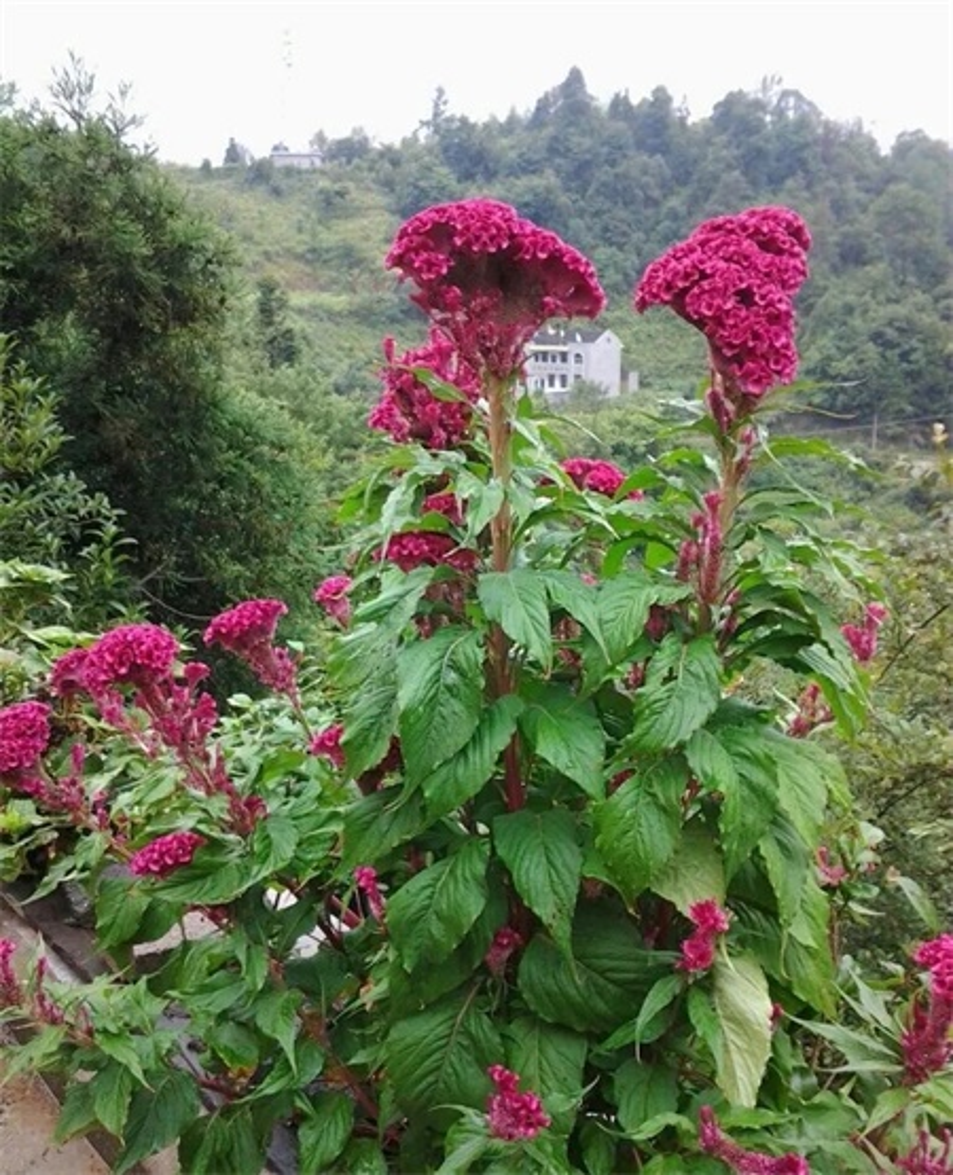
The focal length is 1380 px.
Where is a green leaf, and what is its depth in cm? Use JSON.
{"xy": [439, 697], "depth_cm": 107.8}
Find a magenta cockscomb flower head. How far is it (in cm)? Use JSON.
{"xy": [492, 278], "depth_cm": 112.4}
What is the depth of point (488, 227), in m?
1.076
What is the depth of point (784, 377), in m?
1.042
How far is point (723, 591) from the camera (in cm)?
114.8
